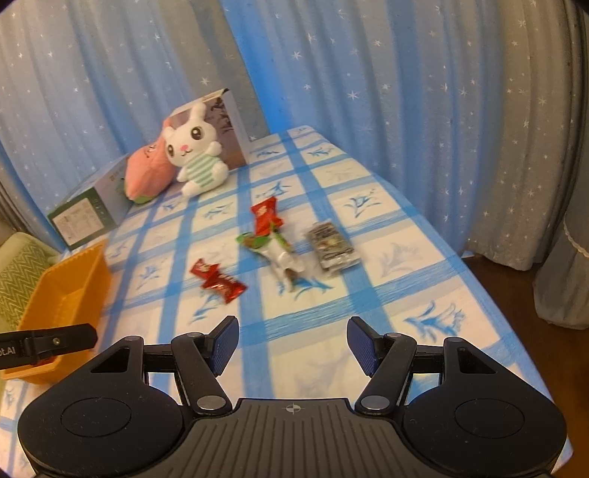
The depth at the point at (391, 53) is 59.4 cm.
From the viewpoint of this photo, the green box at (88, 213) is 56.7 cm away.
The pink plush at (147, 169) has a depth from the camera of 61.3 cm.
As far as I can tell, the white rabbit plush at (194, 157) is 54.3 cm from the camera.
The extra depth of the orange plastic tray at (65, 295) over the grey foil packet at (331, 248) is 11.9 cm.
Measured from the camera, the bright red packet at (267, 215) is 40.7 cm away.
Between the point at (134, 79) and the point at (211, 271), the one lying at greater depth is the point at (134, 79).
